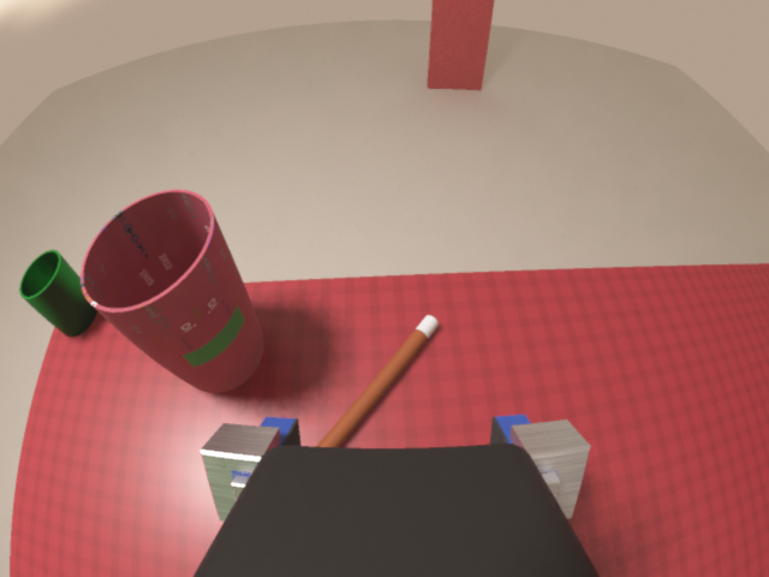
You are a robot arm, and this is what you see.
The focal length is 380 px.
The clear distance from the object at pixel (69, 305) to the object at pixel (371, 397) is 23.3 cm.
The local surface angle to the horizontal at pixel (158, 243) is 89 degrees.
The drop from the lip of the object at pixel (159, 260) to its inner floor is 11.4 cm.
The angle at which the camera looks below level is 55 degrees.
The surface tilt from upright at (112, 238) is 0 degrees.
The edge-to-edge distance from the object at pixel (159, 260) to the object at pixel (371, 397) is 6.9 cm.
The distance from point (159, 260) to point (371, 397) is 16.5 cm.
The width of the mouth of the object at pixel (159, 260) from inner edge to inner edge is 7.7 cm.
